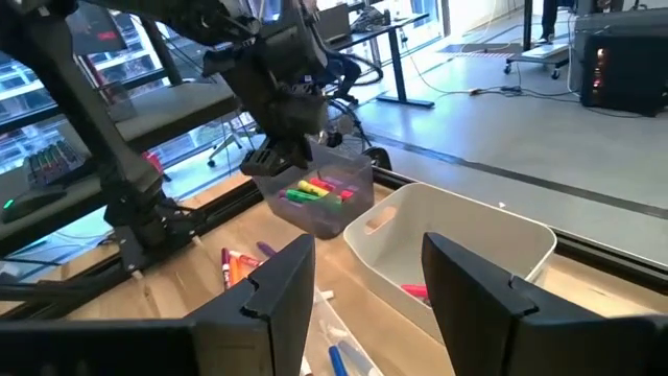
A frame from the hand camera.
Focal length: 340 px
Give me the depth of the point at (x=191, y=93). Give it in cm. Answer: 108.1 cm.
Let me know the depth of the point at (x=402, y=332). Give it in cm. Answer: 36.3 cm.
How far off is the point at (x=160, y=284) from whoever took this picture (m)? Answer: 0.533 m.
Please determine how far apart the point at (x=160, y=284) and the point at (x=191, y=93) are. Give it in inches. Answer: 29.1 in.
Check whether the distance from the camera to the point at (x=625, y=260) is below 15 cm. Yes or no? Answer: No.
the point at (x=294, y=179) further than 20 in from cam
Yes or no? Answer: Yes.
